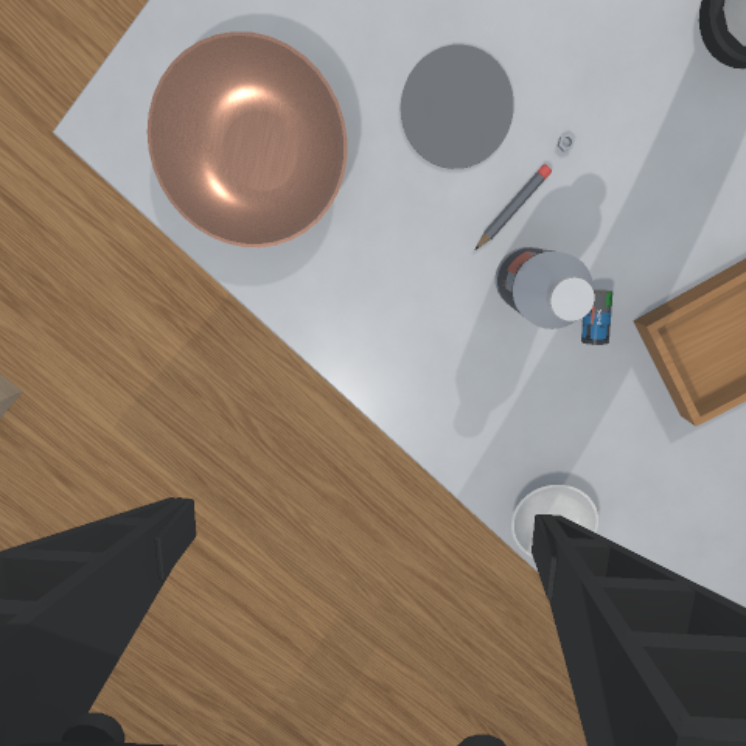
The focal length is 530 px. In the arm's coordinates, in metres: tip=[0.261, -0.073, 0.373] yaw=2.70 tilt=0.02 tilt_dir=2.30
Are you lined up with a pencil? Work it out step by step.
Pencil: at (515, 204)
Spot straight below the gripper: (400, 289)
Error right in the image: about 0.104 m
Error up in the image: about 0.082 m
Image right, in the arm's axes = (cos(yaw), sin(yaw)) = (cos(2.70), sin(2.70)) = (-0.904, 0.427)
Image up, in the arm's axes = (-sin(yaw), cos(yaw)) = (-0.427, -0.904)
Move = error right * image right + error up * image up = 0.104 * (-0.904, 0.427) + 0.082 * (-0.427, -0.904) = (-0.129, -0.030) m
New position = tip + move = (0.261, -0.073) + (-0.129, -0.030) = (0.132, -0.103) m
Distance to move = sqrt((-0.129)^2 + (-0.030)^2) = 0.132 m
Lined up (within 0.02 m)? 0.132 >= 0.02, so no
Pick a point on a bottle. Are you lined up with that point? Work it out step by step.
Bottle: at (546, 286)
Spot straight below the gripper: (400, 289)
Error right in the image: about 0.107 m
Error up in the image: about 0.021 m
Image right, in the arm's axes = (cos(yaw), sin(yaw)) = (cos(2.70), sin(2.70)) = (-0.904, 0.427)
Image up, in the arm's axes = (-sin(yaw), cos(yaw)) = (-0.427, -0.904)
Move = error right * image right + error up * image up = 0.107 * (-0.904, 0.427) + 0.021 * (-0.427, -0.904) = (-0.106, 0.027) m
New position = tip + move = (0.261, -0.073) + (-0.106, 0.027) = (0.155, -0.046) m
Distance to move = sqrt((-0.106)^2 + 0.027^2) = 0.109 m
Lined up (within 0.02 m)? 0.109 >= 0.02, so no
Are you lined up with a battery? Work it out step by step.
Battery: at (597, 319)
Spot straight below the gripper: (400, 289)
Error right in the image: about 0.187 m
Error up in the image: about -0.020 m
Image right, in the arm's axes = (cos(yaw), sin(yaw)) = (cos(2.70), sin(2.70)) = (-0.904, 0.427)
Image up, in the arm's axes = (-sin(yaw), cos(yaw)) = (-0.427, -0.904)
Move = error right * image right + error up * image up = 0.187 * (-0.904, 0.427) + (-0.020) * (-0.427, -0.904) = (-0.161, 0.098) m
New position = tip + move = (0.261, -0.073) + (-0.161, 0.098) = (0.100, 0.025) m
Distance to move = sqrt((-0.161)^2 + 0.098^2) = 0.188 m
Lined up (within 0.02 m)? 0.188 >= 0.02, so no
